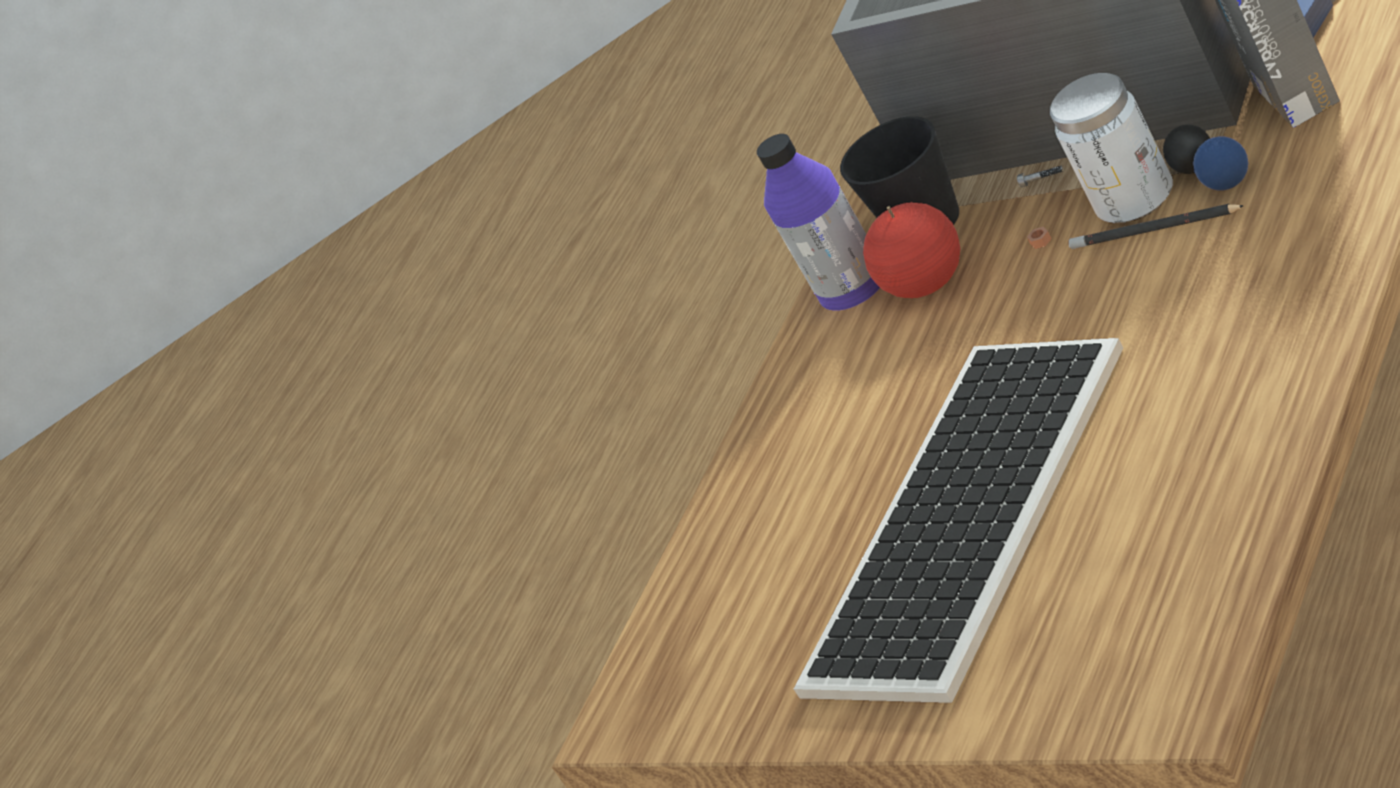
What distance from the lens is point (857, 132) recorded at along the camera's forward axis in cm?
441.6

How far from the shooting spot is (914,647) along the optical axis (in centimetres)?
208.4

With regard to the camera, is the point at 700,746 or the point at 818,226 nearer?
the point at 700,746

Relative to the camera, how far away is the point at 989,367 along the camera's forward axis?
7.515 feet

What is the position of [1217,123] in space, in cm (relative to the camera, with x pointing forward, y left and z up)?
(241.6, -42.3, 22.1)

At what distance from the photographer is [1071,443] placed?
2.19 m

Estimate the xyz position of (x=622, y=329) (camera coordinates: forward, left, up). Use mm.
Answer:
(4309, 113, 94)

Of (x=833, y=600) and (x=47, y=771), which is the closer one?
(x=833, y=600)

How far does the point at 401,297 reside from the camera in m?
4.69

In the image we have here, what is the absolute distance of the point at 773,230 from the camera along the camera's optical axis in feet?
14.17

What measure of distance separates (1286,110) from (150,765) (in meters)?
2.20

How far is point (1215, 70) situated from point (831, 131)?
6.832 feet

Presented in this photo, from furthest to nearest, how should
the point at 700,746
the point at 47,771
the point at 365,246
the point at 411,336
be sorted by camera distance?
the point at 365,246, the point at 411,336, the point at 47,771, the point at 700,746

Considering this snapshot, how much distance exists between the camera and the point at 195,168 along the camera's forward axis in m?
4.83

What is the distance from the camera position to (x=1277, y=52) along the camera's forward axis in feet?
7.65

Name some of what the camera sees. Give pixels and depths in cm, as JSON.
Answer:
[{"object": "keyboard", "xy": [959, 524], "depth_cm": 216.3}, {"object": "bolt", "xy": [1038, 175], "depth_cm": 247.7}]

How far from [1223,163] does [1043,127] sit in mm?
203

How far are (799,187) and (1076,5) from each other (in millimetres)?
267
